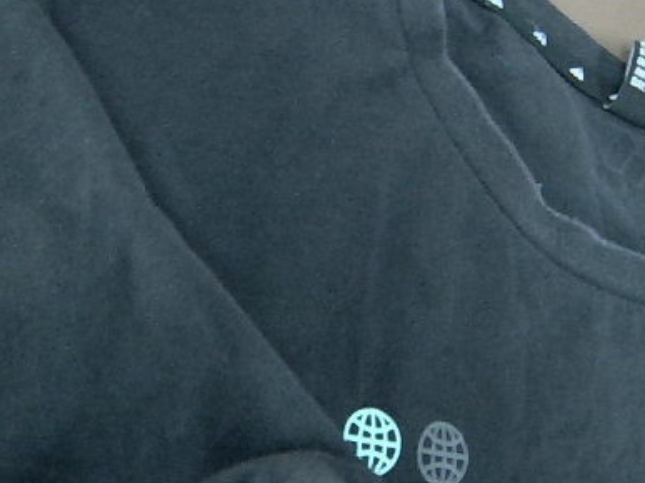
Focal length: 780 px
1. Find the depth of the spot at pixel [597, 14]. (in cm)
That's 29.7 centimetres.
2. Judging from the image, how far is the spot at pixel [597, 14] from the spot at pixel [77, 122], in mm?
Roughly 209 millimetres in a straight line.
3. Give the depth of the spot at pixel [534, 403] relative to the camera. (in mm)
Around 235 millimetres.
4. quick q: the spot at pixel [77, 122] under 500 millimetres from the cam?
yes
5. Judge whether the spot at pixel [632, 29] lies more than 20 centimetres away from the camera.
yes
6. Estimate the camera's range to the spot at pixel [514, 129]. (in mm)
260 millimetres.
